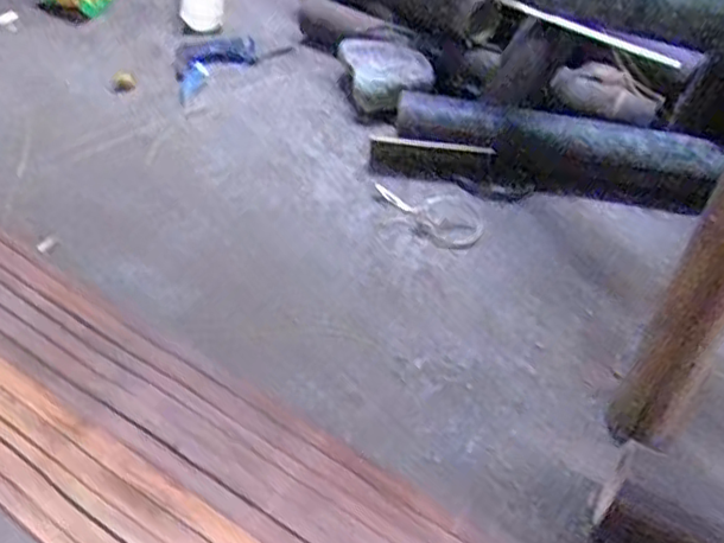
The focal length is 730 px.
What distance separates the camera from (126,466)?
651 mm

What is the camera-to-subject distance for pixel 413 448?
0.678 meters

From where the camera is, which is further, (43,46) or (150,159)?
(43,46)

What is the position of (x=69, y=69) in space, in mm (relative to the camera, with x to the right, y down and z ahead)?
(-422, -292, 1056)

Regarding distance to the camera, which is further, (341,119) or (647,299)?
(341,119)

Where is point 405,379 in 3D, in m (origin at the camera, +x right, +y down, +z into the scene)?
(0.043, 0.109, 0.733)

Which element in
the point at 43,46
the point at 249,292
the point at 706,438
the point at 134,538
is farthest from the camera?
the point at 43,46

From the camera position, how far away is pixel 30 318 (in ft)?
2.472

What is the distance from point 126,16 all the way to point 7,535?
817 mm

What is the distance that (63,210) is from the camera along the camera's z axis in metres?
0.859

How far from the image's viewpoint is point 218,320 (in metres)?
0.764

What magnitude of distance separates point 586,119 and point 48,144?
68.0 centimetres

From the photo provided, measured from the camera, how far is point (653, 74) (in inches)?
35.43

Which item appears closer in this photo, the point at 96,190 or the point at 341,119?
the point at 96,190

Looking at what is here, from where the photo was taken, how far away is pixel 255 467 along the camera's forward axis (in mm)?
656

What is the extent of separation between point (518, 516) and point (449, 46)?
24.91 inches

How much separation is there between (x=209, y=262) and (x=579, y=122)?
1.578 feet

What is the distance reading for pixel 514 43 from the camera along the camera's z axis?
947 mm

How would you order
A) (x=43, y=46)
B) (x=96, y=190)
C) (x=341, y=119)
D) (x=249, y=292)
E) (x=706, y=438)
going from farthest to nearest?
(x=43, y=46)
(x=341, y=119)
(x=96, y=190)
(x=249, y=292)
(x=706, y=438)

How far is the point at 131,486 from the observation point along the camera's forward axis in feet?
2.103

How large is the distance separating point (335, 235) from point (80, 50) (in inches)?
21.10

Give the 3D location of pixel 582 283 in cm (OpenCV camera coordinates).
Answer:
(24.8, 1.4, 82.5)

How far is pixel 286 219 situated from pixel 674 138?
47.8 cm
